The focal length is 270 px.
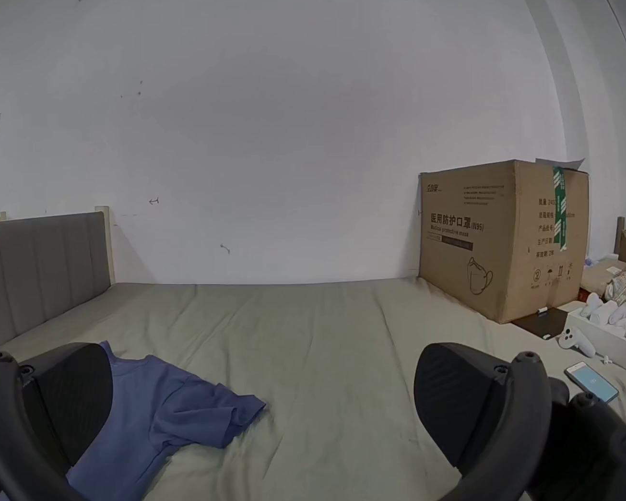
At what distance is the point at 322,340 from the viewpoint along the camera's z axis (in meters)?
0.720

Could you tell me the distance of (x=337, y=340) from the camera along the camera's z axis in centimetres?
72.6

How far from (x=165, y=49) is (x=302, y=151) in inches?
34.45

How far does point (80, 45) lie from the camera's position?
815 millimetres

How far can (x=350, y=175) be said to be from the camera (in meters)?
1.202

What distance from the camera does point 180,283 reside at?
3.854 feet

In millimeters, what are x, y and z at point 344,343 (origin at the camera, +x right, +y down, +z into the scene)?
(88, 247, 709)

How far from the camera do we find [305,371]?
1.913 ft

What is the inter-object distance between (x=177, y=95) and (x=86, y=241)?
78.7cm

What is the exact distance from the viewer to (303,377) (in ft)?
1.829

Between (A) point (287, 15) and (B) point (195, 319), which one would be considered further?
(A) point (287, 15)

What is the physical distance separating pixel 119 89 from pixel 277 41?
835 millimetres

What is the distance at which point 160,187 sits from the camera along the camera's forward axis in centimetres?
108.0

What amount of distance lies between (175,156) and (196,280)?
0.584m

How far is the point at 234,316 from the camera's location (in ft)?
2.790

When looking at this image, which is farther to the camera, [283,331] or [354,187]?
[354,187]

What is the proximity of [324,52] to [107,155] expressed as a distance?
1.177 meters

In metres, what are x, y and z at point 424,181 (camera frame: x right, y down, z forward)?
(0.544, -0.315, 1.229)

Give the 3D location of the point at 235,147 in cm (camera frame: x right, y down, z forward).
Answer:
(-33.1, -45.1, 110.2)

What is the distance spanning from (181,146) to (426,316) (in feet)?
3.934

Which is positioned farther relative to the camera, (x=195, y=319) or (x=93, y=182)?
(x=93, y=182)
